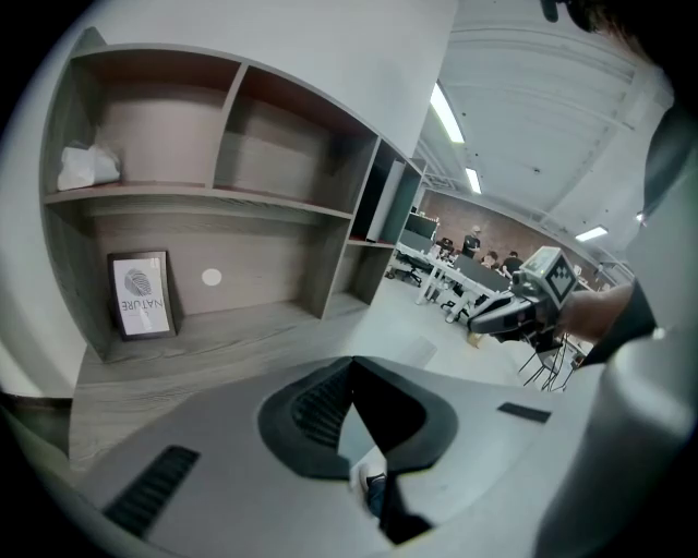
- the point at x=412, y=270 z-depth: 3553 mm
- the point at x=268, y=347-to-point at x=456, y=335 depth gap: 1681 mm
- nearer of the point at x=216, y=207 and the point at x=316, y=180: the point at x=216, y=207
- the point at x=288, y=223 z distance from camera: 431 mm
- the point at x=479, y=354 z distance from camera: 1751 mm
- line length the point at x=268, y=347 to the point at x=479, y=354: 2529 mm
